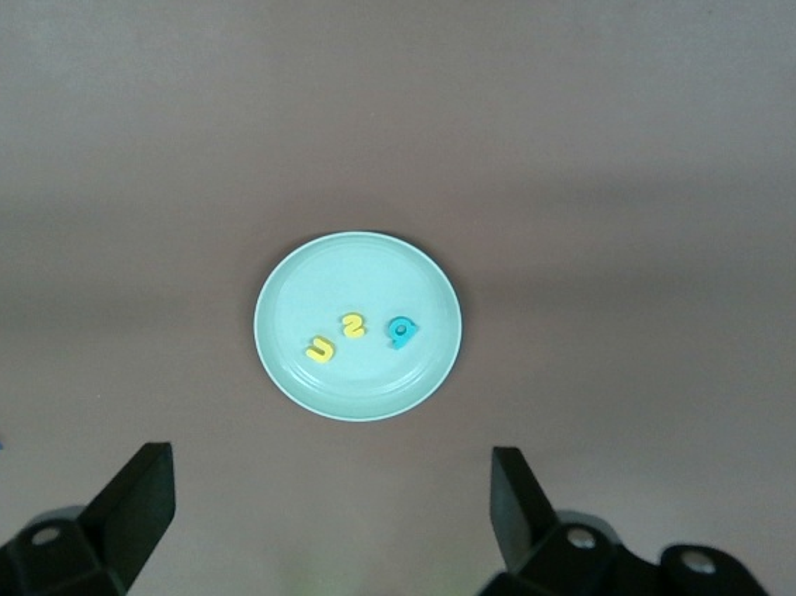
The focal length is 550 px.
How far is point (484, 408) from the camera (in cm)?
57.2
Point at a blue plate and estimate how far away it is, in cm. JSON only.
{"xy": [356, 314], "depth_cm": 53.7}
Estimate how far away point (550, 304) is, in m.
0.536
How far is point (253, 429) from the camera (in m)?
0.581
